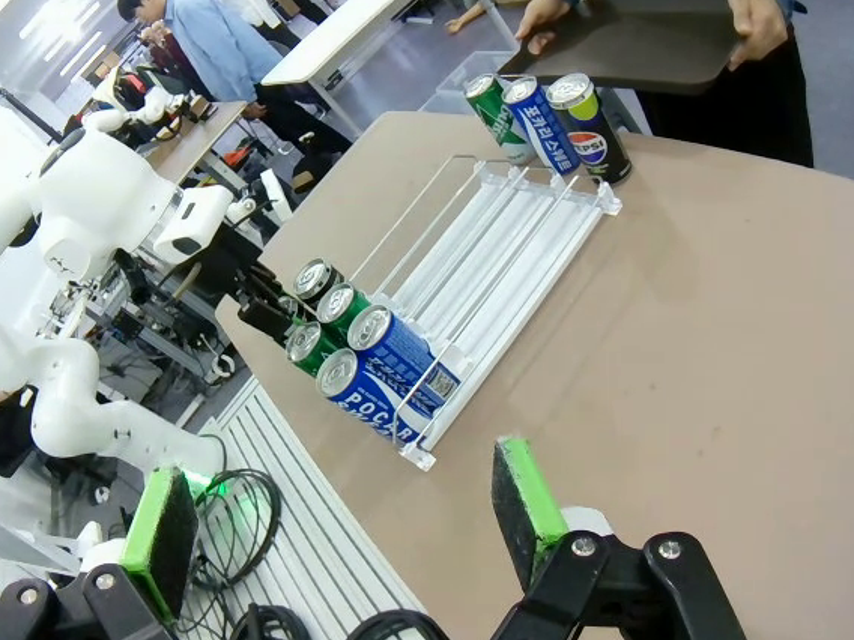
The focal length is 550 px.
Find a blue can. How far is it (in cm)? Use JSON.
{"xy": [345, 379], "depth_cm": 50.9}
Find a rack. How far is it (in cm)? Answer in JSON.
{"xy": [465, 281], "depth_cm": 68.2}
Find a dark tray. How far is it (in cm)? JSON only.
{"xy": [662, 44], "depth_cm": 61.9}
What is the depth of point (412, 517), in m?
0.541
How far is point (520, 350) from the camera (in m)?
0.576
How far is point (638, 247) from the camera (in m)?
0.549
